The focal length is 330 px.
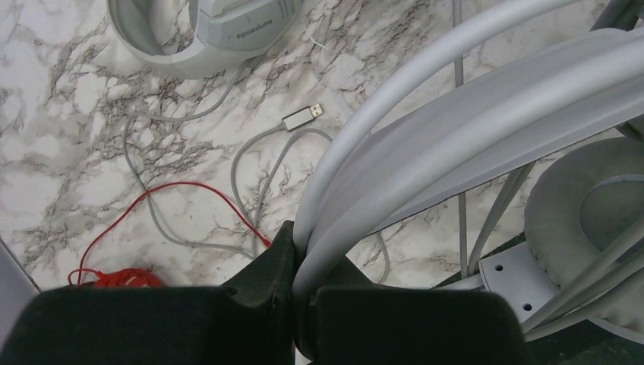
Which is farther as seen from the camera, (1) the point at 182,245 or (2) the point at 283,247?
(1) the point at 182,245

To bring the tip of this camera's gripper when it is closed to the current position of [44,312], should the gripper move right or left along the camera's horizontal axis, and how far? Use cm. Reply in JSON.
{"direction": "left", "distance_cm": 2.0}

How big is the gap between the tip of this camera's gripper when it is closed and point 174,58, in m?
0.267

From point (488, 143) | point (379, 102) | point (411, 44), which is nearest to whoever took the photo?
point (488, 143)

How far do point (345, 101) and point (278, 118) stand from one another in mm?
81

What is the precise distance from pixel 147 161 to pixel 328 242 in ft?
1.360

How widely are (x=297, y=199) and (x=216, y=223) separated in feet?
0.372

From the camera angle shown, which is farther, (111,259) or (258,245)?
(111,259)

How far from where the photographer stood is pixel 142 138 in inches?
16.59

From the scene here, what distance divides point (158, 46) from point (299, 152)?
19.2cm

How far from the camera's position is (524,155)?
74mm

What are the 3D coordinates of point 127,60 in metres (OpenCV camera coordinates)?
(-0.249, -0.158, 0.410)

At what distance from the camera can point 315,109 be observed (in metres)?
0.372

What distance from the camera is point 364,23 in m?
0.355

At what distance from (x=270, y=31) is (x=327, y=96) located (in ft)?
0.298

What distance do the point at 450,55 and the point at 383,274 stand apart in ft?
1.098

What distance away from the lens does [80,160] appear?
44.3cm

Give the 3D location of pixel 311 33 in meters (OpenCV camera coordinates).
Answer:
(-0.015, -0.170, 0.366)

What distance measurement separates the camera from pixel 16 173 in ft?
1.525

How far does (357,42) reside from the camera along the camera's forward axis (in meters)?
0.359

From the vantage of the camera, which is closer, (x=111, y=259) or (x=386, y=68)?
(x=386, y=68)

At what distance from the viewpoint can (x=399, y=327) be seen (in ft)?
0.102

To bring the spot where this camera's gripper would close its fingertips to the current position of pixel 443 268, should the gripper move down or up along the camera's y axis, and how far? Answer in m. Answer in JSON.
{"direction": "down", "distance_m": 0.076}

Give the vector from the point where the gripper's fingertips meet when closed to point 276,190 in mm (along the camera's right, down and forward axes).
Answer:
(-52, -14, 250)

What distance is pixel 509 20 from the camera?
0.084 meters

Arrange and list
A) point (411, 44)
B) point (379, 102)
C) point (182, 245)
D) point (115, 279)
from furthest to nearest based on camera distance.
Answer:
1. point (182, 245)
2. point (115, 279)
3. point (411, 44)
4. point (379, 102)

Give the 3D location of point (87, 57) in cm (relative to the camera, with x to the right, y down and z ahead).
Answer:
(-30.6, -16.6, 41.9)
